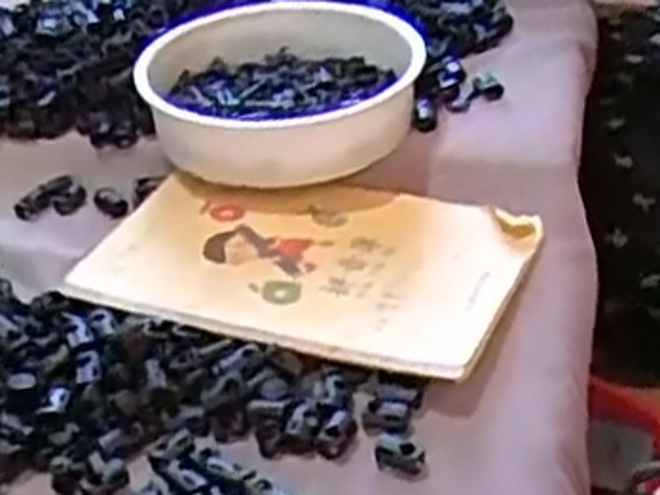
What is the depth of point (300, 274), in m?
0.582
